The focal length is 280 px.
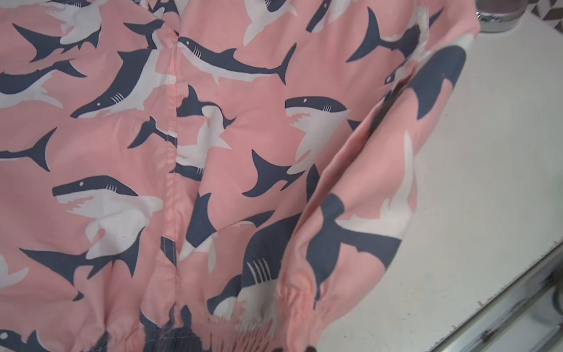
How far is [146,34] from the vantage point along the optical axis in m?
0.355

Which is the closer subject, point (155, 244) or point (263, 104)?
point (155, 244)

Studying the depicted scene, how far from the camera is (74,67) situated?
0.322 metres

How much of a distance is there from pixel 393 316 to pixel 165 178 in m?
0.237

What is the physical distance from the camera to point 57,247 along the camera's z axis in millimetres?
227

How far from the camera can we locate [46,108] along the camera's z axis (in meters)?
0.291

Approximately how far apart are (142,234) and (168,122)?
0.110 meters

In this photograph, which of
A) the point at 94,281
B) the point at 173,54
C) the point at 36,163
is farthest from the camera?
the point at 173,54

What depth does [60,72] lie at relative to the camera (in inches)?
12.48

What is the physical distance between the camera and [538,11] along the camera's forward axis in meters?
0.518

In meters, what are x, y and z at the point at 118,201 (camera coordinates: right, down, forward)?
(-0.147, 0.022, 0.247)

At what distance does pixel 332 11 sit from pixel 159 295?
0.250 metres

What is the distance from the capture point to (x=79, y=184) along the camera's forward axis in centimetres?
25.1

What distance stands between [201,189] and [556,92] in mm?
504

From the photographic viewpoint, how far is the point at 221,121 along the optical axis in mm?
282

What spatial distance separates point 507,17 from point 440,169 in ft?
1.017

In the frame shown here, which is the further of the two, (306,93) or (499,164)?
(499,164)

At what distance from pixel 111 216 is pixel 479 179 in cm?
38.8

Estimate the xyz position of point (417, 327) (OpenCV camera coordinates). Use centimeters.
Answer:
(12.0, 12.6, 25.2)

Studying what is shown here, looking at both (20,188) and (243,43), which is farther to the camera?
(243,43)

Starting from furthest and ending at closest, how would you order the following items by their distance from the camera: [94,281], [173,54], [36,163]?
[173,54], [36,163], [94,281]

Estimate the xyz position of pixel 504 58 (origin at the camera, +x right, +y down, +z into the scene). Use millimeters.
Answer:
(336, -167, 450)

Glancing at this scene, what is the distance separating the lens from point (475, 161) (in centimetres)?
34.6
